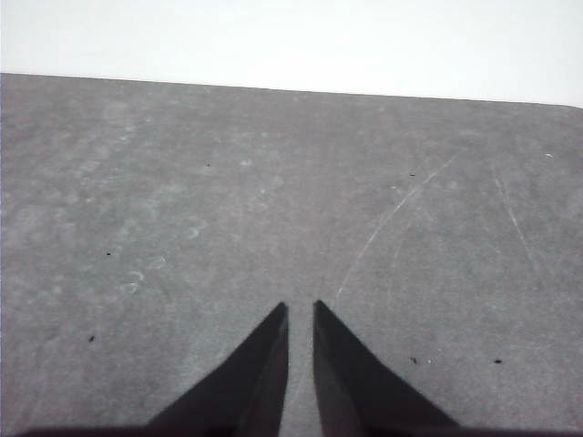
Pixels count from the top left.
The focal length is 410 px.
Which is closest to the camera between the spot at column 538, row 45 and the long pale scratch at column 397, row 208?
the long pale scratch at column 397, row 208
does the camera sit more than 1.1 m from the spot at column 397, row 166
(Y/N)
N
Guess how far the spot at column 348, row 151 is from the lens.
about 0.508 m
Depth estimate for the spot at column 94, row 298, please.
about 0.280 m
